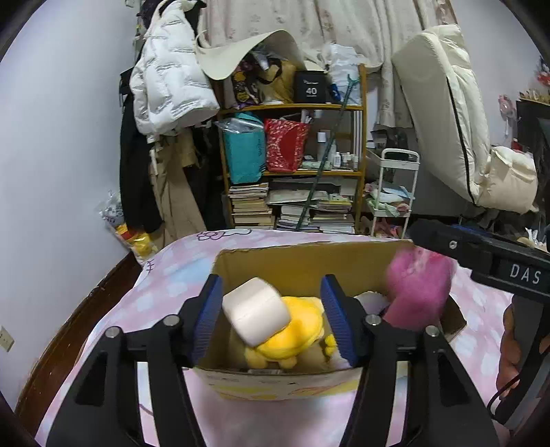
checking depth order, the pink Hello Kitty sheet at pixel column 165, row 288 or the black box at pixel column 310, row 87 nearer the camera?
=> I'd say the pink Hello Kitty sheet.
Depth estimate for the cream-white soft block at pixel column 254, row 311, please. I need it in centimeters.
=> 17.4 cm or so.
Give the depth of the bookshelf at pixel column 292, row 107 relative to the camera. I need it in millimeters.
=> 849 mm from the camera.
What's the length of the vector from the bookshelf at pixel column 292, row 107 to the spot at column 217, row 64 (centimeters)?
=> 38.4 cm
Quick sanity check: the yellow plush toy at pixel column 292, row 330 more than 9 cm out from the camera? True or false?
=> true
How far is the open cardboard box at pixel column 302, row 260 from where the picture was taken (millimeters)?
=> Somewhere near 245 mm.
